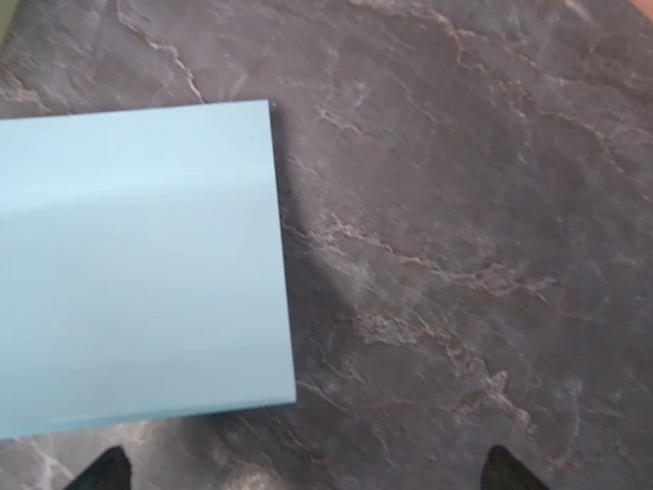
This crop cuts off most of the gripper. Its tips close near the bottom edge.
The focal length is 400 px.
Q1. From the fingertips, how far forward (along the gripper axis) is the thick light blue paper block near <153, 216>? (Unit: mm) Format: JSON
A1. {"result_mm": 41}

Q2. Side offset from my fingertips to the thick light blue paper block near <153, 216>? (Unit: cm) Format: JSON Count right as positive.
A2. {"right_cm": -4.2}

